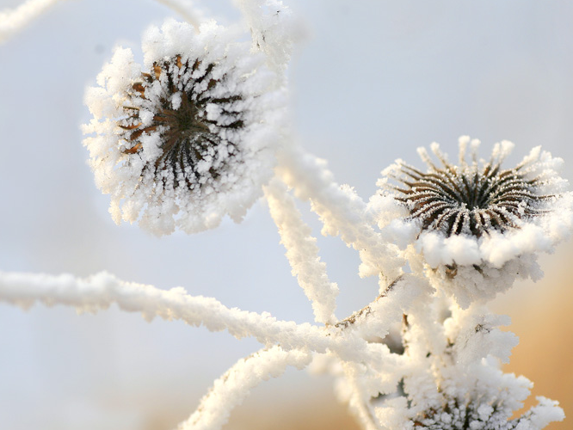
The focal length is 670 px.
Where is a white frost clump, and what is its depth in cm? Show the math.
Position in the image: (183, 128)
Opposite edges: (140, 224), (226, 32)
Apparent size = √((226 - 140)² + (224 - 32)²) = 210 px
Actual size ≈ 2.3 cm
Distance from the camera = focal length × actual size / apparent size = 670 × 2.3 / 210 = 7.3 cm
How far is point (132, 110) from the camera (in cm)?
7.5
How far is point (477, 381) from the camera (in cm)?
9.3
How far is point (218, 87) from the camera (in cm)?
7.1
